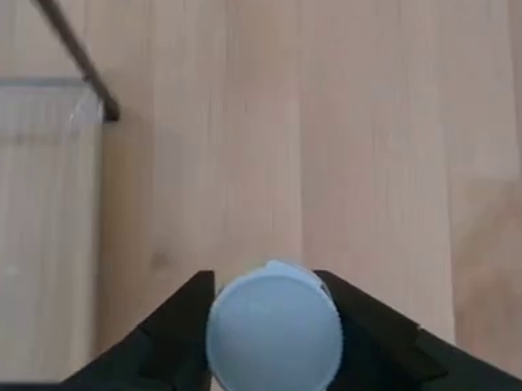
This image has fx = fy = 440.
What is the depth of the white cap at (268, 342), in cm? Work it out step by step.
Actual span ≈ 2.6 cm
Endpoints: (212, 371), (335, 309)
Apparent span = √((335 - 212)² + (371 - 309)²) = 138 px
Depth = focal length × actual span / apparent span = 440 × 2.6 / 138 = 8.3 cm
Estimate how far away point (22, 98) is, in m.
0.238
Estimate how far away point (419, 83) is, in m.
0.283
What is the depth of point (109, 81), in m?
0.285
